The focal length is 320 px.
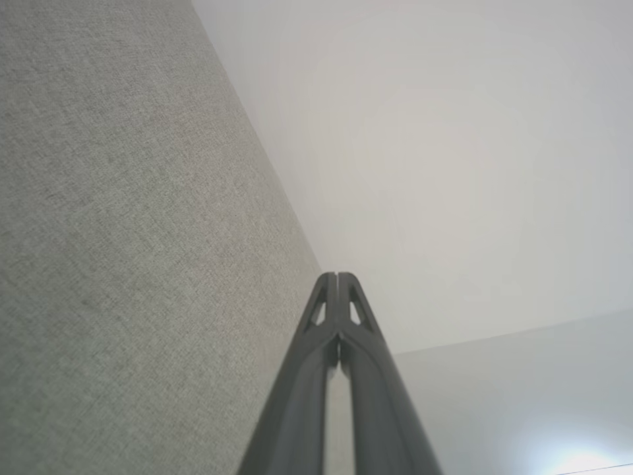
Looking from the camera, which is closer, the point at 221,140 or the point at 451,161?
the point at 221,140

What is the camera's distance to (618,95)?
41.9cm

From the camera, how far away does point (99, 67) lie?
19.9cm

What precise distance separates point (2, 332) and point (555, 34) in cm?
60.9

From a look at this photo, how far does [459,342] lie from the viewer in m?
0.815

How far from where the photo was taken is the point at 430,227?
2.104ft

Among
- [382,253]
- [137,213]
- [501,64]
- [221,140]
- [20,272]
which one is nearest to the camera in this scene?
[20,272]

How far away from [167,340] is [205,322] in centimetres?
3.1

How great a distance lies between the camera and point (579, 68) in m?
0.412

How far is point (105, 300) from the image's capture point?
0.541 feet

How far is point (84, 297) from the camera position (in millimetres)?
156

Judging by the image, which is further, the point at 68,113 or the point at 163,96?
the point at 163,96

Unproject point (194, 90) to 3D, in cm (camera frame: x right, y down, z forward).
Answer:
(-10.8, -13.1, 28.9)

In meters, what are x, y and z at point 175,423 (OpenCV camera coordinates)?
(-0.077, 0.102, 0.184)

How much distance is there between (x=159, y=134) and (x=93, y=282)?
115mm

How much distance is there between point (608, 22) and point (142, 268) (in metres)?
0.602

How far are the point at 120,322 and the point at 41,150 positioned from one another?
3.54 inches

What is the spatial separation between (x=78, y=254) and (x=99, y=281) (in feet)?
0.052

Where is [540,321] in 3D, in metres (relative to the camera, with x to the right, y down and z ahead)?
(0.531, 0.201, 0.723)

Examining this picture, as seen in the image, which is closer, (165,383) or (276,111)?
(165,383)

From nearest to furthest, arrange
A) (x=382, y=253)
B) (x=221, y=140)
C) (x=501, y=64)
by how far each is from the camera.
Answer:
(x=221, y=140) < (x=501, y=64) < (x=382, y=253)

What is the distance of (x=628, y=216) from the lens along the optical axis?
52.5 cm

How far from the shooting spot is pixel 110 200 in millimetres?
181
